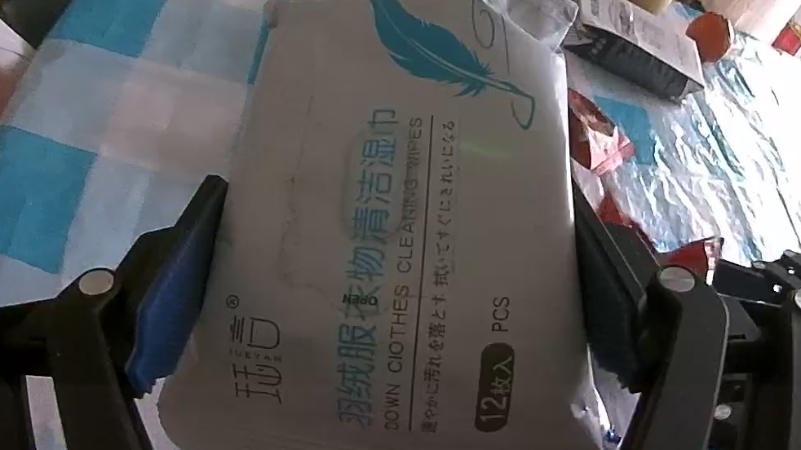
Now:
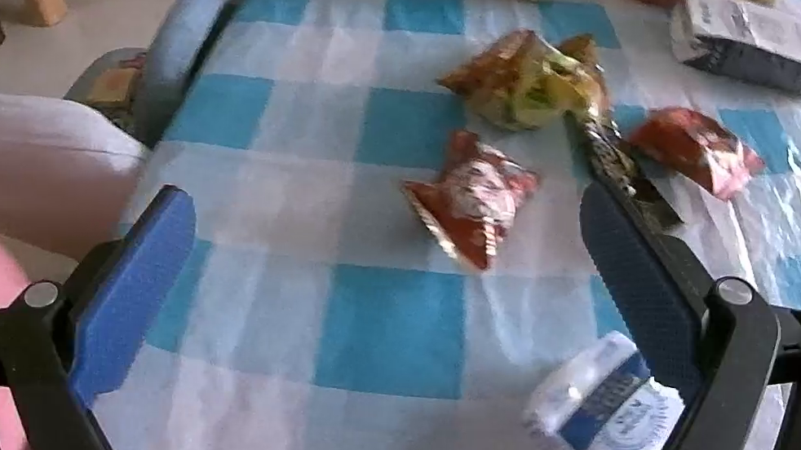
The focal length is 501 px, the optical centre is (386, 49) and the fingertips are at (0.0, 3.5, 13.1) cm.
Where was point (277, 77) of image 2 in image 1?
out of view
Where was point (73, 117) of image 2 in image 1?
out of view
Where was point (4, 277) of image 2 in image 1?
out of view
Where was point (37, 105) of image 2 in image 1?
out of view
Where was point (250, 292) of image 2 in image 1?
[134, 210]
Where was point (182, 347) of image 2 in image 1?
[62, 265]
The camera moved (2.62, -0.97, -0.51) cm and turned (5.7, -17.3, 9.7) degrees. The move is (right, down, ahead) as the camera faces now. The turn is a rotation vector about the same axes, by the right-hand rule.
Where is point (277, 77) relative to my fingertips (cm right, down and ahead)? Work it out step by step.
Match in image 1: out of view, so can't triangulate
Depth ~ 29.2 cm
Right of the camera = (x - centre x) * depth / focal length = (277 - 386) * 29.2 / 501 = -6.4 cm
Down from the camera = (y - centre y) * depth / focal length = (77 - 49) * 29.2 / 501 = 1.6 cm
From the fingertips = (right, down, depth) - fingertips = (-6.4, 1.6, 29.2) - (0.0, 3.5, 13.1) = (-6.4, -1.9, 16.1) cm
Is that point where the fingertips would close? no
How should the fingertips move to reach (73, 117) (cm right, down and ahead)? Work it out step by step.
Match in image 1: out of view, so can't triangulate
Depth ~ 24.4 cm
Right of the camera ~ -17.9 cm
Down from the camera ~ 3.9 cm
From the fingertips = (right, down, depth) - fingertips = (-17.9, 3.9, 24.4) - (0.0, 3.5, 13.1) = (-17.9, 0.4, 11.3) cm
Is that point where the fingertips would close? no
